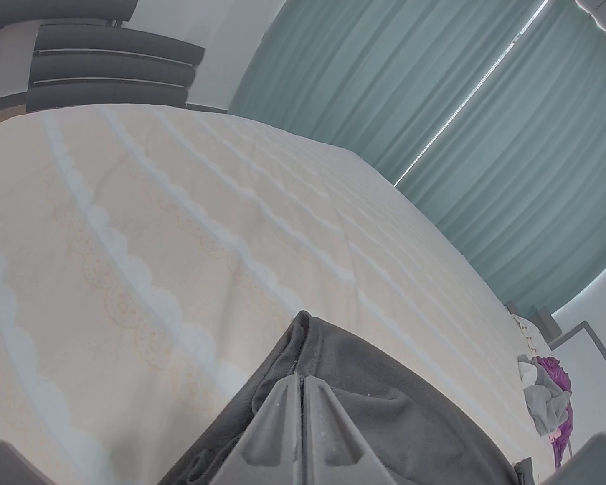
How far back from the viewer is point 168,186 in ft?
0.59

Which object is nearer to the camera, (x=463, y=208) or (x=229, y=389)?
(x=229, y=389)

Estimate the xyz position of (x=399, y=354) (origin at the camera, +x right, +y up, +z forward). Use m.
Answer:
(0.097, -0.109, 0.186)

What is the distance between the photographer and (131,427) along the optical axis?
0.185ft

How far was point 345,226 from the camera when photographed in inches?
12.63

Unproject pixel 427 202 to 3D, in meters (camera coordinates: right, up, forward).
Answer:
(0.834, 0.283, 1.346)

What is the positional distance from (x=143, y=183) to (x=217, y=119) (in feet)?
0.93

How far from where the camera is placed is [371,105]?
4.614ft

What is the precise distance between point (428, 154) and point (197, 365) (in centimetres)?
161.3

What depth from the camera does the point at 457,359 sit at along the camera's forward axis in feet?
0.81

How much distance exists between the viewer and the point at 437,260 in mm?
536

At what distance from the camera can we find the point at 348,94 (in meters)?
1.46

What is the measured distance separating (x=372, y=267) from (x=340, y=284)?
84mm

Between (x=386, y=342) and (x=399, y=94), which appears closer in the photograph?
(x=386, y=342)

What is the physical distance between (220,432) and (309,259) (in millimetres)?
163

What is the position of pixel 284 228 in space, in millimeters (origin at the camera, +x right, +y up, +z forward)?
(-20, 15, 230)

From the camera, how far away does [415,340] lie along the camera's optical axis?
21.8cm

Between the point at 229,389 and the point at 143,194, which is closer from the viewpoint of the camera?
the point at 229,389

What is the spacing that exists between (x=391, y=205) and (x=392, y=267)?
16.46 inches

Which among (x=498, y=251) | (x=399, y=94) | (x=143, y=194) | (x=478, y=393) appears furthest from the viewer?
(x=399, y=94)

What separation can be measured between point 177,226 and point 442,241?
1.01 m

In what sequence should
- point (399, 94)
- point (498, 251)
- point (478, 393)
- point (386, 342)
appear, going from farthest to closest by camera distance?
point (399, 94) > point (498, 251) > point (478, 393) > point (386, 342)

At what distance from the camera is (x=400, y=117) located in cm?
133.5
